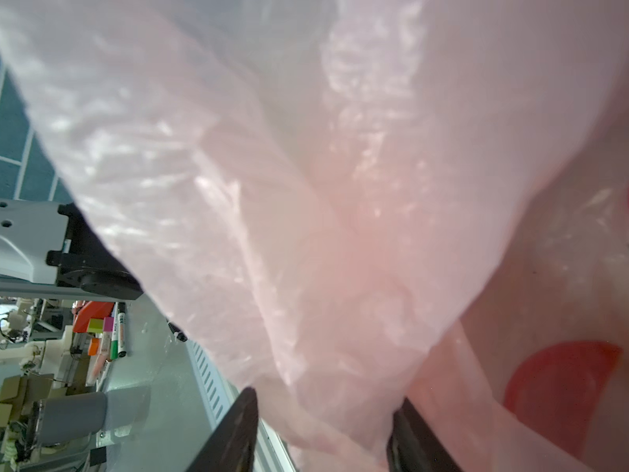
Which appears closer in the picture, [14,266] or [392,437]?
[392,437]

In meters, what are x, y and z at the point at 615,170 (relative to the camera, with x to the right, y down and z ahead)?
(0.126, -0.026, 0.112)

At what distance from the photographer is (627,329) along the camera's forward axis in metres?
0.10

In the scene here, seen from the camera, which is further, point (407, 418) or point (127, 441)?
point (127, 441)

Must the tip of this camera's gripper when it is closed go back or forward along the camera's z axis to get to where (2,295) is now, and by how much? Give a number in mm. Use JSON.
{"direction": "forward", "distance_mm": 138}

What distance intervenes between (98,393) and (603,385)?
822 mm

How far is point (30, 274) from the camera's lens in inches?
8.55

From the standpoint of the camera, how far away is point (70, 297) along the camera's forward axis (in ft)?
0.93

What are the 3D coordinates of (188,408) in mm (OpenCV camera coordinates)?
(-158, 204, 327)

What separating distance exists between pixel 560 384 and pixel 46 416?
772 mm

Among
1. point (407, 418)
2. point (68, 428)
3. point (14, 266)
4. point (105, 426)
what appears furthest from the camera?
point (105, 426)

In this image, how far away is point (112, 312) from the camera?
66.6 cm

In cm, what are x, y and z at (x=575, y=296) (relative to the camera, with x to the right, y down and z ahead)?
(11.4, 2.5, 11.4)

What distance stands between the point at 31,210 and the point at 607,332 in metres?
0.39

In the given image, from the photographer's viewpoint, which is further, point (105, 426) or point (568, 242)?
point (105, 426)

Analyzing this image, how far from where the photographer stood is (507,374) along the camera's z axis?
124 millimetres

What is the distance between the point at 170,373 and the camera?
387 millimetres

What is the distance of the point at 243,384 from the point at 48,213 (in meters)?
0.27

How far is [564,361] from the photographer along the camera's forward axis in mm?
112

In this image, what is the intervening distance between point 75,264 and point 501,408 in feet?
1.07

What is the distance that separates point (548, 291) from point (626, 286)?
2.4cm

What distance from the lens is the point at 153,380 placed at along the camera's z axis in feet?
1.39

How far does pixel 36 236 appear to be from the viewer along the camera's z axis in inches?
8.93

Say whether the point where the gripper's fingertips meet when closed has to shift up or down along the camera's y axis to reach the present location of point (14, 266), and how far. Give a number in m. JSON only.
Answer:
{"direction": "up", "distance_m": 0.031}

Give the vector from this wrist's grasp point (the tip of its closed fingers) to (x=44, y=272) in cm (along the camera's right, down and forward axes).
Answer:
(-22.5, -2.5, 13.0)

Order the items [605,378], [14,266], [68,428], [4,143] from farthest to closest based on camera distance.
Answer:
[68,428]
[4,143]
[14,266]
[605,378]

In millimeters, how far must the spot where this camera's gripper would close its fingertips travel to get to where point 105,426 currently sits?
747
